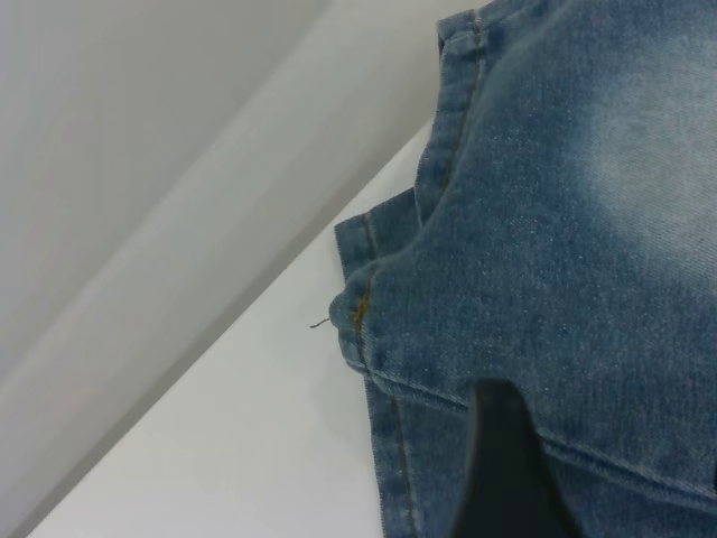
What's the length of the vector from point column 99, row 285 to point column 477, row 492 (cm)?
31.2

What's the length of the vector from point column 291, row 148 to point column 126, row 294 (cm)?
11.6

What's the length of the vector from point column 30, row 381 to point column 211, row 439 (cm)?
19.0

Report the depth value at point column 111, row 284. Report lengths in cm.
35.8

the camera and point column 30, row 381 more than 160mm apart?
yes

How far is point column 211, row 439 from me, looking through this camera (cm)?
22.4

